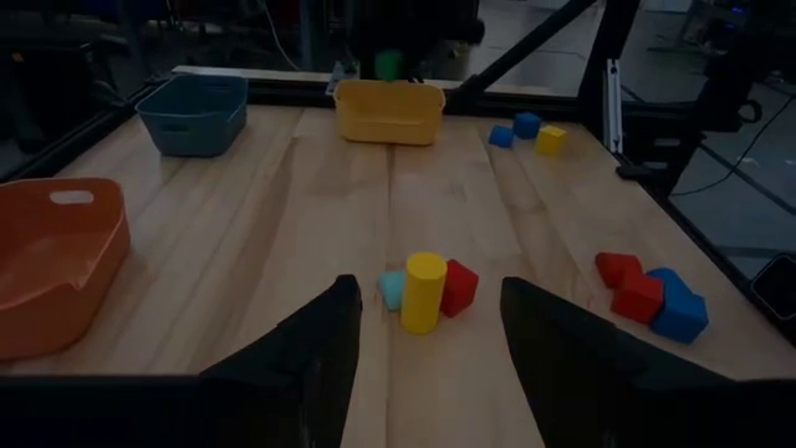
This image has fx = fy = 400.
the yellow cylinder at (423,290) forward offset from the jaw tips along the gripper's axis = 15.5 centimeters
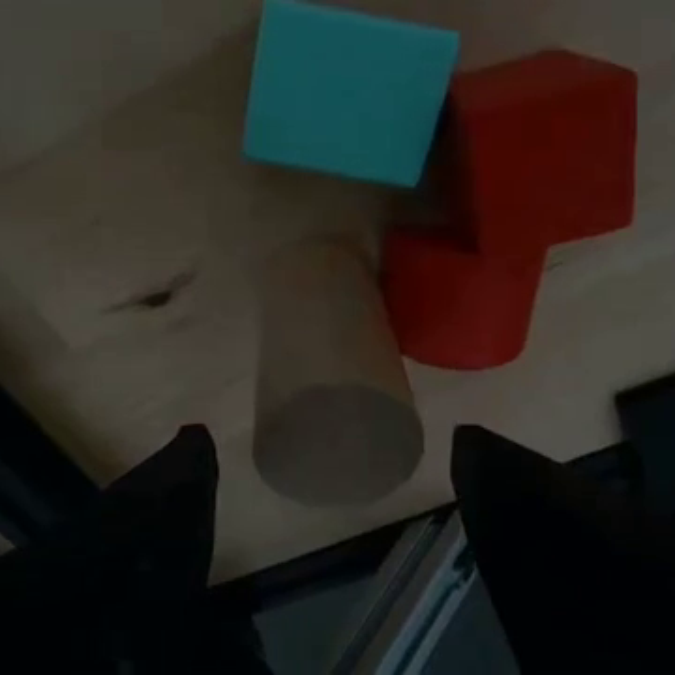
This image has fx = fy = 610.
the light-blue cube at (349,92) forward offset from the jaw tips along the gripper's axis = 2.2 centimeters
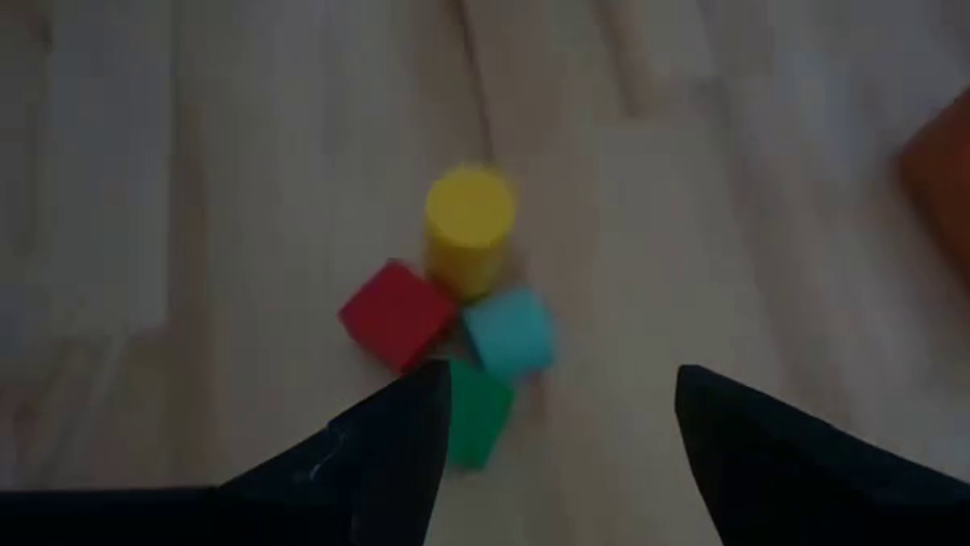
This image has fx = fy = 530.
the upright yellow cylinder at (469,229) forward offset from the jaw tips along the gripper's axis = 6.7 centimeters
